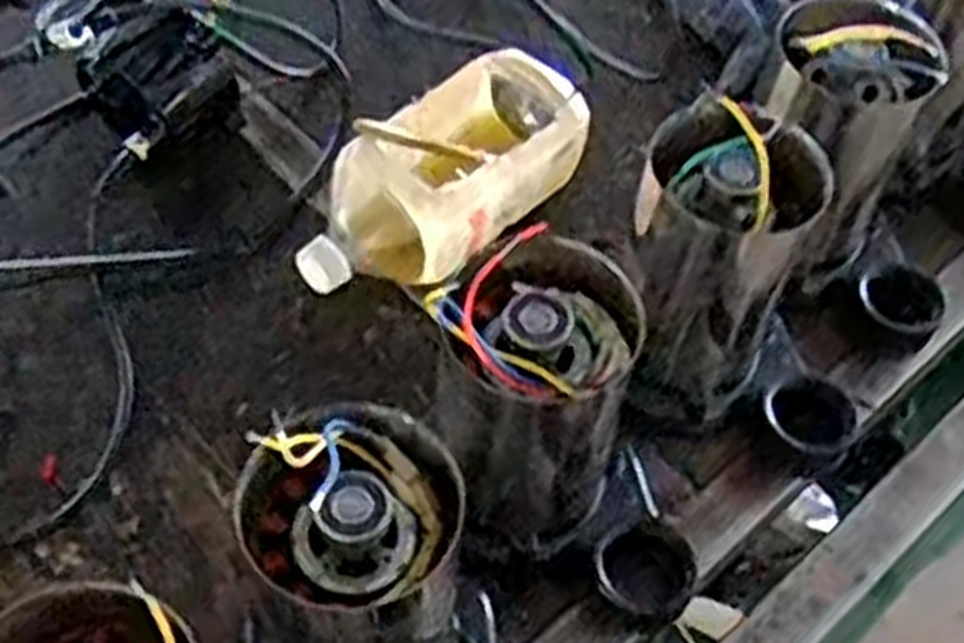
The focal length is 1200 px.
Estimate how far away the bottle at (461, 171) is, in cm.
75.4
